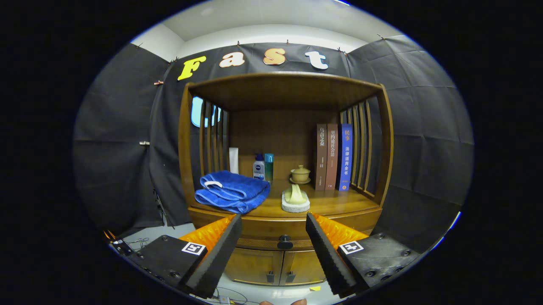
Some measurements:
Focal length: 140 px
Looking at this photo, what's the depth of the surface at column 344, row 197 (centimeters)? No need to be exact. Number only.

38

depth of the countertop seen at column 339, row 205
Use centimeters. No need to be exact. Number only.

33

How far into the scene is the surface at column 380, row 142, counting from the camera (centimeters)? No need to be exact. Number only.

74

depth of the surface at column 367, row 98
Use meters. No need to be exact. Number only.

0.34

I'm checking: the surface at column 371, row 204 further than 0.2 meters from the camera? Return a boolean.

True

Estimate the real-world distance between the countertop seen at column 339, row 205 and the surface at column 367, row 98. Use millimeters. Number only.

390

